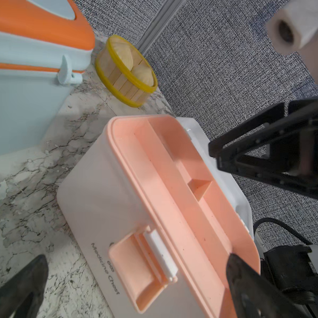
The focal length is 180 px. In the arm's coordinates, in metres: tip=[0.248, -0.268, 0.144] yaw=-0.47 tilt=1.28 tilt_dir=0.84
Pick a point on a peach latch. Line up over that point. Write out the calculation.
Peach latch: pixel (138, 264)
Where the gripper would land: (44, 291)
Offset right in the image ≈ 0.020 m
Offset up in the image ≈ 0.005 m
Image right, in the arm's axes = (cos(yaw), sin(yaw)) = (cos(-0.47), sin(-0.47)) = (0.892, -0.453)
Image up, in the arm's axes = (-sin(yaw), cos(yaw)) = (0.453, 0.892)
Move = offset right × image right + offset up × image up = 0.020 × (0.892, -0.453) + 0.005 × (0.453, 0.892) = (0.020, -0.005) m
Target = tip + move = (0.248, -0.268) + (0.020, -0.005) = (0.268, -0.273) m
Length of the move = √(0.020² + (-0.005)²) = 0.021 m
Lined up to begin with (within 0.02 m)? 0.021 ≥ 0.02, so no
